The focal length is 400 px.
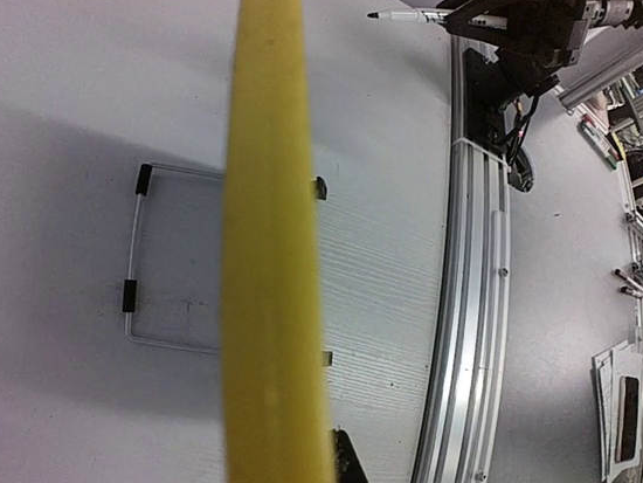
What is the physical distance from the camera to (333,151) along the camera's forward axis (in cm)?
41.7

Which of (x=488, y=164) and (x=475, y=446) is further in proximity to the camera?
(x=488, y=164)

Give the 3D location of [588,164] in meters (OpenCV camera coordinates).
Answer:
(0.536, -0.155, 0.666)

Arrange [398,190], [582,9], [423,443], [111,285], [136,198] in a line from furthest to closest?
[398,190]
[423,443]
[136,198]
[111,285]
[582,9]

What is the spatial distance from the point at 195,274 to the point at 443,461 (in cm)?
30.4

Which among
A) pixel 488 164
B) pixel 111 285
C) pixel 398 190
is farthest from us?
pixel 488 164

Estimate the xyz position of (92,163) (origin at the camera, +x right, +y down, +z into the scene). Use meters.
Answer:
(-0.203, -0.070, 0.309)

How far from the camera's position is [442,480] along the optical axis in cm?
34.3

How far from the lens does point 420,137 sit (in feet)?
1.581

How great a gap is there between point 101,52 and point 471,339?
1.651ft

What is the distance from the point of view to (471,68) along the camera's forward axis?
1.818 ft

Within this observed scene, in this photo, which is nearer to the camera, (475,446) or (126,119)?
(126,119)

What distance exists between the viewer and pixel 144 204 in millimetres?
319

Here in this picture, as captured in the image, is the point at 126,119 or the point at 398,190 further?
the point at 398,190

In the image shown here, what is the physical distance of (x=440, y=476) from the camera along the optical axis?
0.344 metres

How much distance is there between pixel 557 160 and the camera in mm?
604

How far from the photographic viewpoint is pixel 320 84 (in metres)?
0.439

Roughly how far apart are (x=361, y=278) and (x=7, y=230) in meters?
0.329

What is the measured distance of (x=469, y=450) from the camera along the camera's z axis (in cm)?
36.5

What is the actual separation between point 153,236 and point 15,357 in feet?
0.512

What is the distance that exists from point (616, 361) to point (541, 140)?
15.77 inches

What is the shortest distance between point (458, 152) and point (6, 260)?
0.518m

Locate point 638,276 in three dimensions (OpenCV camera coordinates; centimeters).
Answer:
(64.7, 7.1, 63.2)
